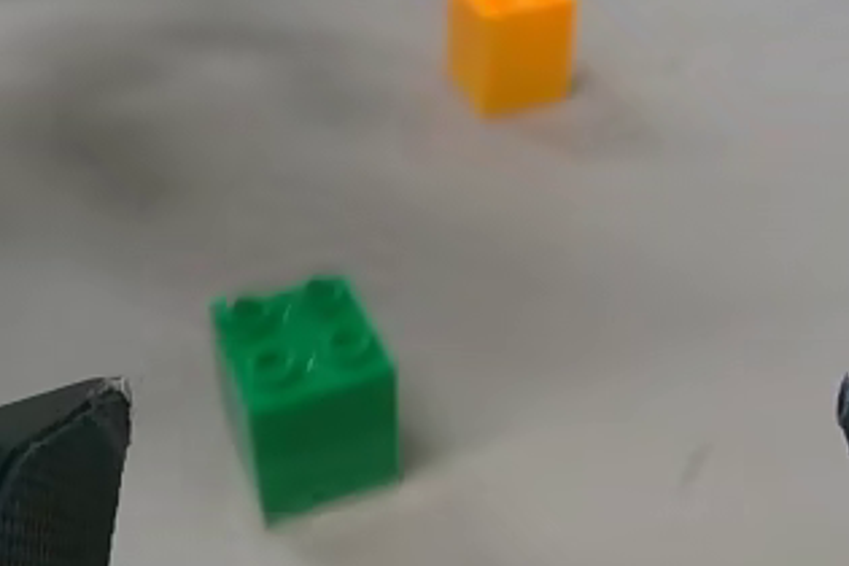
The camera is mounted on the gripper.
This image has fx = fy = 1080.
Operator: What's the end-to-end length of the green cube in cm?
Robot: 4.3 centimeters
